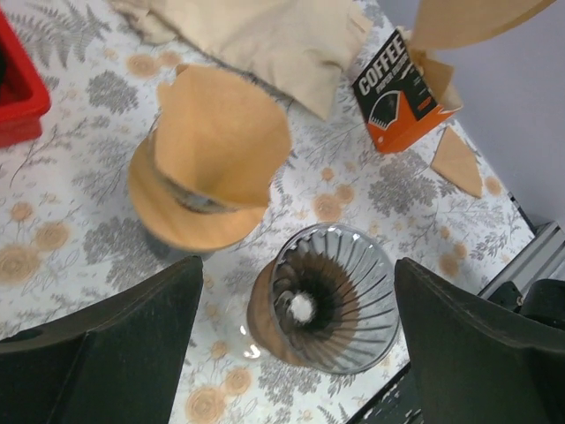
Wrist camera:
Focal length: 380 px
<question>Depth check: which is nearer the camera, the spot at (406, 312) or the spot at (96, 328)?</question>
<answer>The nearer one is the spot at (96, 328).</answer>
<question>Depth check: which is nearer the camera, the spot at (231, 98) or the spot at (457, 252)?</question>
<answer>The nearer one is the spot at (231, 98).</answer>
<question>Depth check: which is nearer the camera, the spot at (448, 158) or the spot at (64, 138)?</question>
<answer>The nearer one is the spot at (64, 138).</answer>
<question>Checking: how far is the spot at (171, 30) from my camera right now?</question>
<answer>It's roughly 21.3 inches from the lens.</answer>
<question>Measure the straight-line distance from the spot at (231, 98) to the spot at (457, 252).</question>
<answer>It comes to 18.5 inches.</answer>
